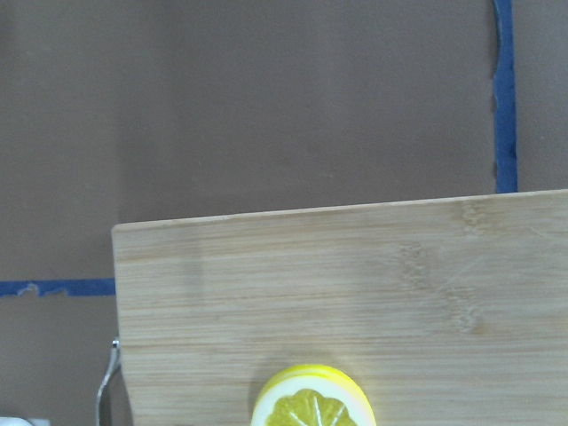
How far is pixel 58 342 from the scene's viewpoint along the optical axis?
248mm

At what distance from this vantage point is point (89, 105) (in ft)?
0.783

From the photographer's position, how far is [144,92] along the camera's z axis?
23.3cm

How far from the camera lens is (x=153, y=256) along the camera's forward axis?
22.1 cm

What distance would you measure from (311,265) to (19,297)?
183 millimetres

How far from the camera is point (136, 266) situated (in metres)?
0.222

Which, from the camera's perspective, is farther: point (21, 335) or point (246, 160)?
point (21, 335)

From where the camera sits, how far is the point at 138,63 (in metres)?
0.233

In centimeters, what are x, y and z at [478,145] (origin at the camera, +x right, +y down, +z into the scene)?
(9.8, -3.4, 20.7)

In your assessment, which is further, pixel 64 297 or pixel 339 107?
pixel 64 297

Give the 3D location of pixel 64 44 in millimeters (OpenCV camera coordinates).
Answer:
(-129, -98, 239)

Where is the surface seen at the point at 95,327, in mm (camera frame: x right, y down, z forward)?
(-113, 69, 244)

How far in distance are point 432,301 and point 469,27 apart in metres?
0.138

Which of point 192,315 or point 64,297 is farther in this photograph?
point 64,297

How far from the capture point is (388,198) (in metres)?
0.215

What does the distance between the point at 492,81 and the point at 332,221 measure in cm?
10.6

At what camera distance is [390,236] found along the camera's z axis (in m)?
0.202

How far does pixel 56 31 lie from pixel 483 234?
26.0 cm

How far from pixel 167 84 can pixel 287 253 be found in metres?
0.117

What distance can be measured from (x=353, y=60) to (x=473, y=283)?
0.127m

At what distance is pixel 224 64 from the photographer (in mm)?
225
